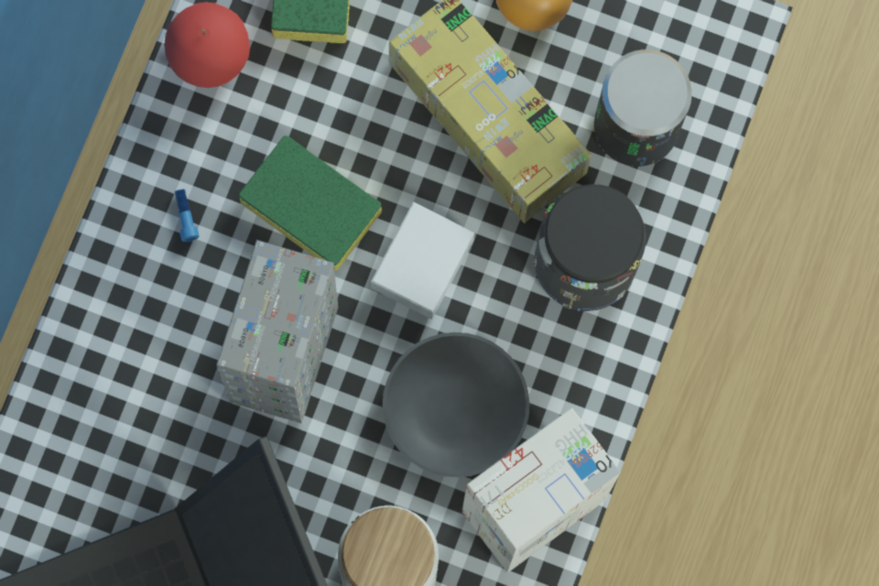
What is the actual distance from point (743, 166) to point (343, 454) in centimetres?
90.8

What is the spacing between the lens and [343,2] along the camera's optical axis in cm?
238.7

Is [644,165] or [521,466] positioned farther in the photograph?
[644,165]

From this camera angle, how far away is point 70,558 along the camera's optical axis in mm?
2303

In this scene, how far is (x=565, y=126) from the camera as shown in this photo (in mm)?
2331

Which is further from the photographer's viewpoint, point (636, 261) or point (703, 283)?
point (703, 283)

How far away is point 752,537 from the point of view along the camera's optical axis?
300.7 cm

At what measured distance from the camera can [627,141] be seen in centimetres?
231.6

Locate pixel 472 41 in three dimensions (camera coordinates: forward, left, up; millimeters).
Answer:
(2346, -28, 212)

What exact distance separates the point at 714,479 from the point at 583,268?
817mm

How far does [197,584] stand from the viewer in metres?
2.300

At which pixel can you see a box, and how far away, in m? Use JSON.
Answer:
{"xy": [278, 331], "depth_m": 2.178}

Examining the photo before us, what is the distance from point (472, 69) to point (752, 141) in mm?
823

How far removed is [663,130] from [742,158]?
32.33 inches

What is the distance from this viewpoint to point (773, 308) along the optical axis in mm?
3060

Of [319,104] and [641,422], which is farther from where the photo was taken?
[641,422]

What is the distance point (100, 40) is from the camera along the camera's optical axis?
296.8 centimetres

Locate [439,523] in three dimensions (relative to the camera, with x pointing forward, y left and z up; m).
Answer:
(2.326, 0.000, -0.193)
